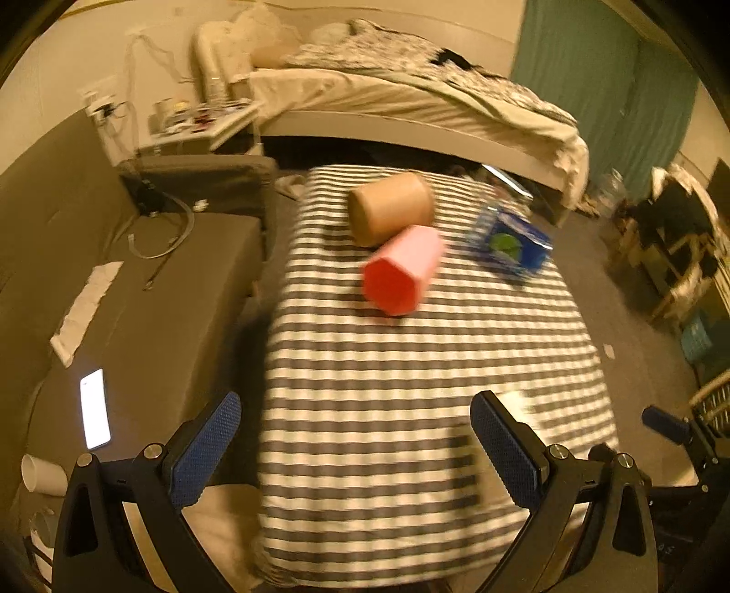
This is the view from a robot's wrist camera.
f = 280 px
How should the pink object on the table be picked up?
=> Grip it gently around its sides so it isn't crushed or knocked over.
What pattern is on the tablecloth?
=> Dark and white checks
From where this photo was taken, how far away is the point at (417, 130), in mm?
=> 1112 mm
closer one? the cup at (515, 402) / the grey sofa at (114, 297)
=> the cup
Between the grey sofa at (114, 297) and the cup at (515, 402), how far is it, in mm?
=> 803 mm
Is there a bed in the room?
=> Yes, there is a bed at the back of the room.
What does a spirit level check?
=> It checks whether a surface is perfectly horizontal or vertical.
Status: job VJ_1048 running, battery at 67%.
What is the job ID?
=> VJ_1048
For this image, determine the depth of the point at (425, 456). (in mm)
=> 207 mm
